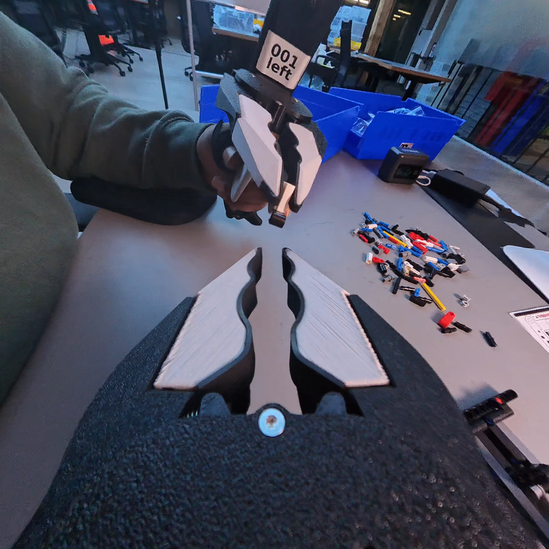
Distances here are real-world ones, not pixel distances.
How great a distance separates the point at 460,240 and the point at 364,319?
0.409 m

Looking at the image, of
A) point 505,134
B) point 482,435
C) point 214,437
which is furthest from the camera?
point 505,134

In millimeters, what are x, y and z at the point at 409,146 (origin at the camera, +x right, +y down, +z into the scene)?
(342, -325, 583)

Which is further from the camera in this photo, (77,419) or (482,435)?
(482,435)

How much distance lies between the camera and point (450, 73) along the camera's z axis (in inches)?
166.19

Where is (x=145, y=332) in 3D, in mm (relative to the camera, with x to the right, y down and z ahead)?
(-110, 50, 197)

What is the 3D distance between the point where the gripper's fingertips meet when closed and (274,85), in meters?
0.165

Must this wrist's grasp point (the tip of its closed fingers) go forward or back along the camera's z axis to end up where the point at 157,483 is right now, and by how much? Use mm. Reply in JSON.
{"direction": "back", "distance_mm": 110}

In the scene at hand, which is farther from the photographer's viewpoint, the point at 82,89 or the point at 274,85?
the point at 82,89

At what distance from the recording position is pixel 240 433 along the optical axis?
50mm

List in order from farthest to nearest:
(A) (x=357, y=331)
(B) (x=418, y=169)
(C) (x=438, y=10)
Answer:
(C) (x=438, y=10)
(B) (x=418, y=169)
(A) (x=357, y=331)

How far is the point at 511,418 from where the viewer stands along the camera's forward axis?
0.195 meters

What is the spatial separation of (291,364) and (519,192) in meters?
3.919

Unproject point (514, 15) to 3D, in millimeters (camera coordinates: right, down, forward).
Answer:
(3434, -3704, 3295)

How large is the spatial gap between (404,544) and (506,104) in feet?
18.534

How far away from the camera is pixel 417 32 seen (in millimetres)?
4647

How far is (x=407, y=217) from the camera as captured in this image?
0.407 meters

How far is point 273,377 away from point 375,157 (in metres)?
0.599

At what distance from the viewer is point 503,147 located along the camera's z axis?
360.7cm

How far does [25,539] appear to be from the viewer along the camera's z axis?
40 millimetres

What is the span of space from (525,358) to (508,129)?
17.156ft

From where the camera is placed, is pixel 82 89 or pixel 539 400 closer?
pixel 539 400

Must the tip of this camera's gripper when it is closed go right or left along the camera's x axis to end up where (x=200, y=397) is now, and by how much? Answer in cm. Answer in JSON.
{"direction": "left", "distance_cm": 2.0}

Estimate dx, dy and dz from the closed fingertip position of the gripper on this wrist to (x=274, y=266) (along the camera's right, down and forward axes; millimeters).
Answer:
(-1, 5, 121)

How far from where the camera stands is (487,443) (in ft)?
0.576

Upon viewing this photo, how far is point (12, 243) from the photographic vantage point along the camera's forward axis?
0.580 feet

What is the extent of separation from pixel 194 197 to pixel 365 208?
0.284 m
